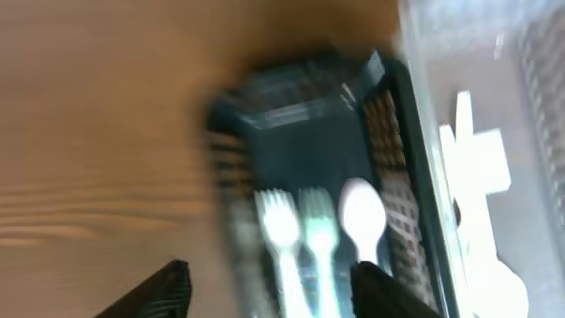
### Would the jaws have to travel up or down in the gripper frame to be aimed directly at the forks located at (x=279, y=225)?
It's down.

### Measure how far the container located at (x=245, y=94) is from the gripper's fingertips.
It's 20.1 cm.

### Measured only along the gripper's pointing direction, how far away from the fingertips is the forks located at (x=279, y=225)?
About 14.8 cm.

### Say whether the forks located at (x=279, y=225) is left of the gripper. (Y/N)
N

